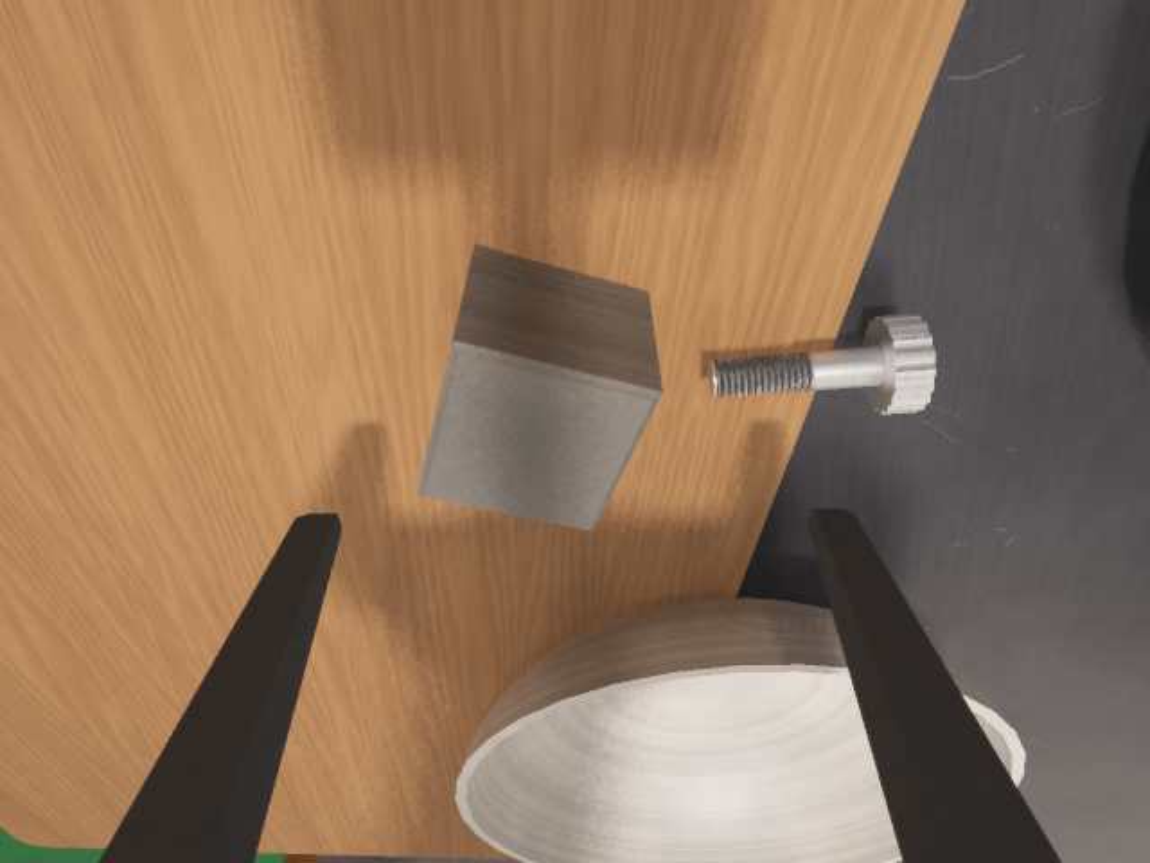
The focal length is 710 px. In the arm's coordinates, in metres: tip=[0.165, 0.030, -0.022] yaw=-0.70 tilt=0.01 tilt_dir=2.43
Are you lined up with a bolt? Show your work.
Bolt: pixel (877, 365)
Where the gripper would land: (575, 484)
Error right in the image ≈ 0.058 m
Error up in the image ≈ 0.011 m
Image right, in the arm's axes = (cos(yaw), sin(yaw)) = (cos(-0.70), sin(-0.70)) = (0.765, -0.644)
Image up, in the arm's axes = (-sin(yaw), cos(yaw)) = (0.644, 0.765)
Move = error right × image right + error up × image up = 0.058 × (0.765, -0.644) + 0.011 × (0.644, 0.765) = (0.051, -0.029) m
Goal = tip + move = (0.165, 0.030) + (0.051, -0.029) = (0.216, 0.001) m
Length of the move = √(0.051² + (-0.029)²) = 0.059 m
Lined up (within 0.02 m)? 0.059 ≥ 0.02, so no
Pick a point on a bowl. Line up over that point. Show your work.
Bowl: pixel (692, 745)
Where the gripper would land: (575, 484)
Error right in the image ≈ 0.042 m
Error up in the image ≈ -0.169 m
Image right, in the arm's axes = (cos(yaw), sin(yaw)) = (cos(-0.70), sin(-0.70)) = (0.765, -0.644)
Image up, in the arm's axes = (-sin(yaw), cos(yaw)) = (0.644, 0.765)
Move = error right × image right + error up × image up = 0.042 × (0.765, -0.644) + (-0.169) × (0.644, 0.765) = (-0.077, -0.156) m
Goal = tip + move = (0.165, 0.030) + (-0.077, -0.156) = (0.088, -0.126) m
Length of the move = √((-0.077)² + (-0.156)²) = 0.174 m
Lined up to begin with (within 0.02 m)? 0.174 ≥ 0.02, so no
